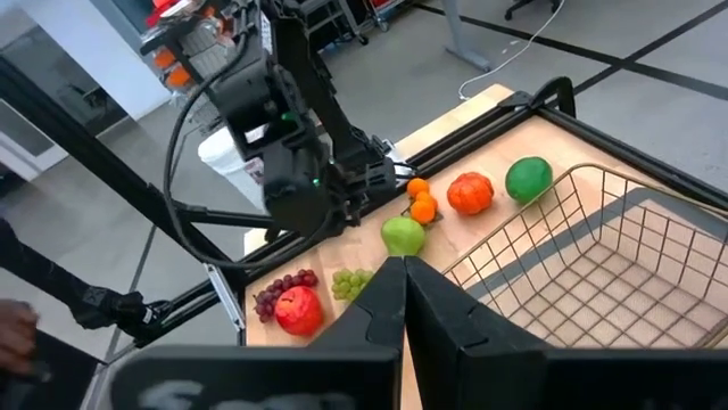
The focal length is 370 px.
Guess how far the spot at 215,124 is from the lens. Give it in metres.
2.589 metres.
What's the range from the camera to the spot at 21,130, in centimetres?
511.0 centimetres.
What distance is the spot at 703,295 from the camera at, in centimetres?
41.1 centimetres.
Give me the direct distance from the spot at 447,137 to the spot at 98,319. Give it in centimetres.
81.0 centimetres.
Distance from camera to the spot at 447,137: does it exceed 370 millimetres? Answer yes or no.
Yes.
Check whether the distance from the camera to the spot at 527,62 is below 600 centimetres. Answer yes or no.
Yes.
